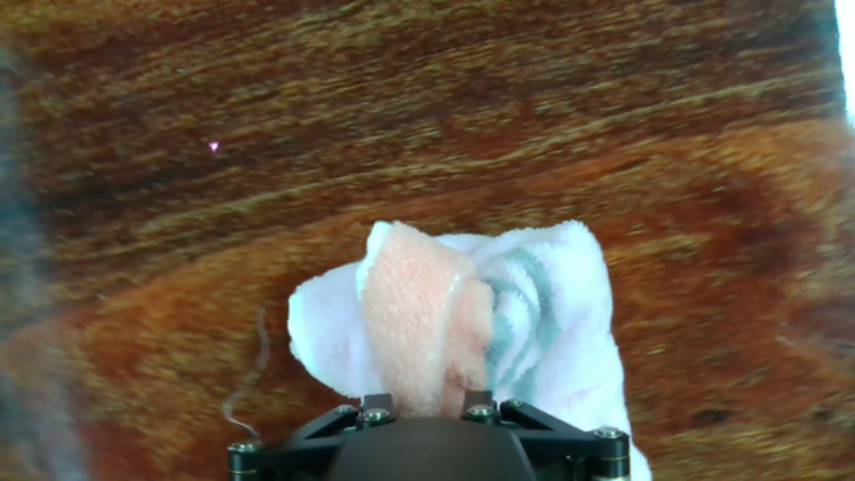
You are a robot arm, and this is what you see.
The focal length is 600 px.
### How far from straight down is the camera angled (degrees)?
2

